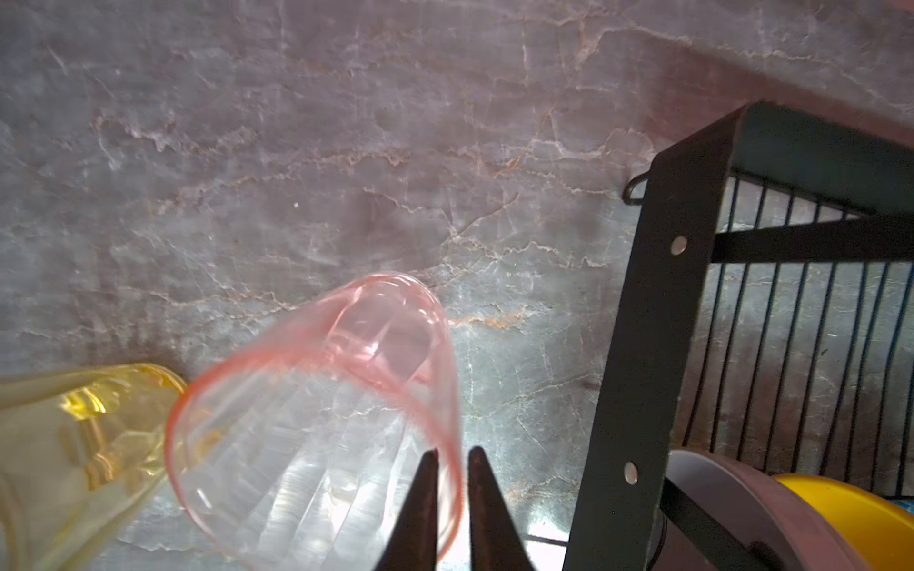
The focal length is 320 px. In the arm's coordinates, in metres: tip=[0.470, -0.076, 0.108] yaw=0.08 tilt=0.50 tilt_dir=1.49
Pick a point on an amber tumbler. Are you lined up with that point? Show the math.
Amber tumbler: pixel (74, 434)
Where the gripper would land: (436, 380)
Offset right in the image: about -0.131 m
Offset up in the image: about 0.002 m
Image right, in the arm's axes = (cos(yaw), sin(yaw)) = (cos(0.08), sin(0.08)) = (0.997, 0.080)
Image up, in the arm's axes = (-sin(yaw), cos(yaw)) = (-0.080, 0.997)
Move = offset right * image right + offset up * image up = -0.131 * (0.997, 0.080) + 0.002 * (-0.080, 0.997) = (-0.131, -0.008) m
Target = tip + move = (0.470, -0.076) + (-0.131, -0.008) = (0.339, -0.084) m
Length of the move = sqrt((-0.131)^2 + (-0.008)^2) = 0.131 m
Lined up (within 0.02 m)? 0.131 >= 0.02, so no
